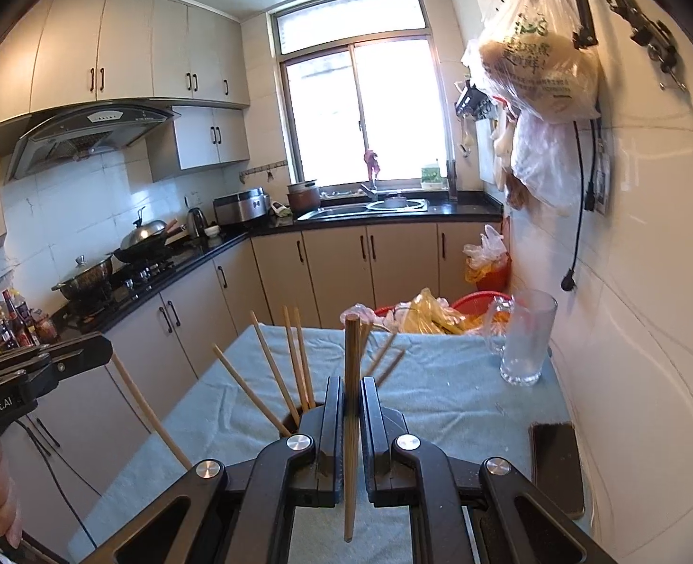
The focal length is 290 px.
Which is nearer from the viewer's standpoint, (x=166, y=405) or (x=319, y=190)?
(x=166, y=405)

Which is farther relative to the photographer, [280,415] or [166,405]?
[166,405]

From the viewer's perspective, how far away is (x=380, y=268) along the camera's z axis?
156.0cm

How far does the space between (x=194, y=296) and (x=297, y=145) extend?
4.560ft

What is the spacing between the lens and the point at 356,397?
0.367 feet

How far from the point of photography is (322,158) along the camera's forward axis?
204.2cm

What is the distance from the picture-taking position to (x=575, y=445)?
0.867 ft

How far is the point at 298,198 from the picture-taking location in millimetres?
1887

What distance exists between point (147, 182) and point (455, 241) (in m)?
1.859

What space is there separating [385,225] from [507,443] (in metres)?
1.251

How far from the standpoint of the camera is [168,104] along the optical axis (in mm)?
1204

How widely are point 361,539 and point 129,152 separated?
2.030m

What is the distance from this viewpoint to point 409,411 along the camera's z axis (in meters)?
0.415

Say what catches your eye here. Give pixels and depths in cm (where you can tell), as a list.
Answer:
- glass mug (524, 341)
- cup (296, 419)
- blue towel (446, 375): 47.7 cm
- black phone (555, 465): 25.3 cm

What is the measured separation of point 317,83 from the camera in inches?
71.23

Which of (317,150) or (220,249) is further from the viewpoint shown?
(317,150)

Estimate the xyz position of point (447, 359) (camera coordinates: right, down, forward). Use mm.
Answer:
(193, 144, 516)

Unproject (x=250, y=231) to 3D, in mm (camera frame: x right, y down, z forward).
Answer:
(-580, -316, 1692)
